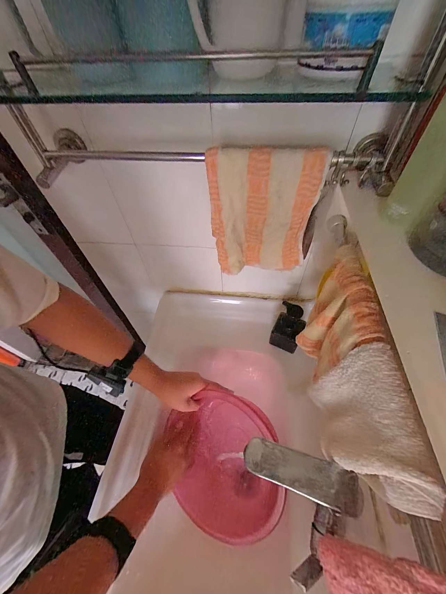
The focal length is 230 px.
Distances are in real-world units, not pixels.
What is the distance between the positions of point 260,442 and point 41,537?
1.402ft

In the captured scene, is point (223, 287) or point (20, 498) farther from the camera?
point (223, 287)

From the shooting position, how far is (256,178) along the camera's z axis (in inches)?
12.35

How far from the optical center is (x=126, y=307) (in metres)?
0.74

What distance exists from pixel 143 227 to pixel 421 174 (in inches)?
17.89

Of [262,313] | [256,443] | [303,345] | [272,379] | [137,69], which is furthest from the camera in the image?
[262,313]

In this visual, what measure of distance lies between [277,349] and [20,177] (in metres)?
0.65

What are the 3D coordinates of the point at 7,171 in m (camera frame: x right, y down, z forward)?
(-0.409, -0.239, 0.444)

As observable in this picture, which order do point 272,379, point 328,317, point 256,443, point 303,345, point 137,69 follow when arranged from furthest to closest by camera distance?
point 272,379, point 303,345, point 328,317, point 256,443, point 137,69

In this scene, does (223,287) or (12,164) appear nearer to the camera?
(12,164)

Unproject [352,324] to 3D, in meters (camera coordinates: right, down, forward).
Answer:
(0.155, 0.033, 0.280)

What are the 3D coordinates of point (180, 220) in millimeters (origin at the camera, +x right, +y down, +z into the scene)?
(-86, -154, 470)

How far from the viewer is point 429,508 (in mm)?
173

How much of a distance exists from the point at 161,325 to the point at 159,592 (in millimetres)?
477

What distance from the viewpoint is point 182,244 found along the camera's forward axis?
526 mm

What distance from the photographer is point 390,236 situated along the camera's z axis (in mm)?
263

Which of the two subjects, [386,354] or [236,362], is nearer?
[386,354]

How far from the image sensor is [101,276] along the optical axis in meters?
0.65

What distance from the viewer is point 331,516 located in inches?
12.59

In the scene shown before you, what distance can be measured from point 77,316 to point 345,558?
461 millimetres

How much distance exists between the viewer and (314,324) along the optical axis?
37.6 cm

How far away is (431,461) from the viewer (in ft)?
0.60

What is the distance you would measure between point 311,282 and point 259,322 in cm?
16.4
